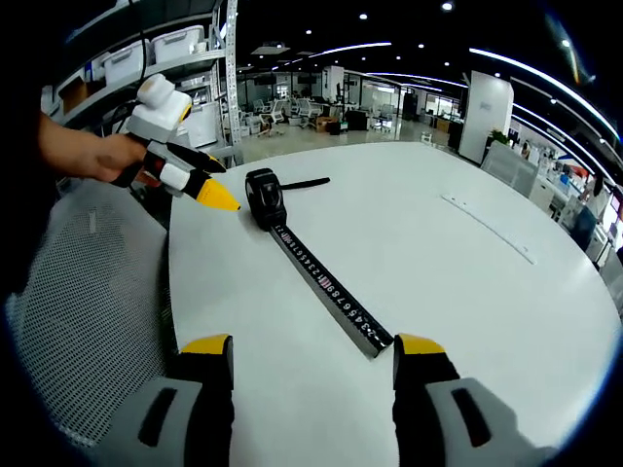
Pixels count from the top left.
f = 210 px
If the photo were rotated 90 degrees counterclockwise, would the tape measure appear above or below the numbered blade?

below

Camera's view: is rightward or leftward the way to push the tape measure so it ends up touching the numbered blade?

rightward

If a radar at the camera scanned the scene, which of the numbered blade or the tape measure would give the longer echo delay?

the tape measure

Would an on-camera flash light the tape measure less strongly than the numbered blade?

yes

Reading the photo as a north-up map, which of the tape measure or the numbered blade would you reach first when walking in from its northern edge?

the tape measure

